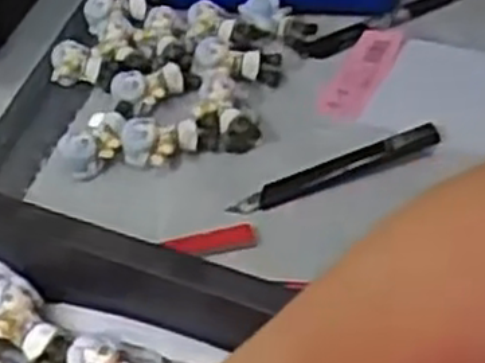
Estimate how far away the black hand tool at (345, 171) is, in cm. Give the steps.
Opposite edges: (228, 212), (438, 131)
Actual size across the view ≈ 14.0 cm
Size in pixels = √((438 − 228)² + (212 − 131)²) = 225 px
Focal length ≈ 990 px
Distance = focal length × actual size ÷ size in pixels = 990 × 14.0 ÷ 225 = 61.6 cm
